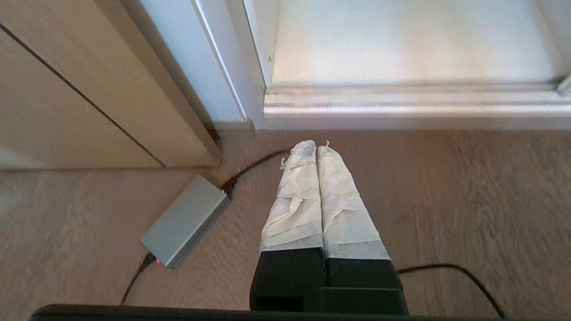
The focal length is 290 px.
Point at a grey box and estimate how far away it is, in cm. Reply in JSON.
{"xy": [169, 240], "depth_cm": 66.7}
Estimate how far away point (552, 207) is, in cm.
67.7
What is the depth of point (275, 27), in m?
0.862
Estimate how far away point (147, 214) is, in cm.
77.1
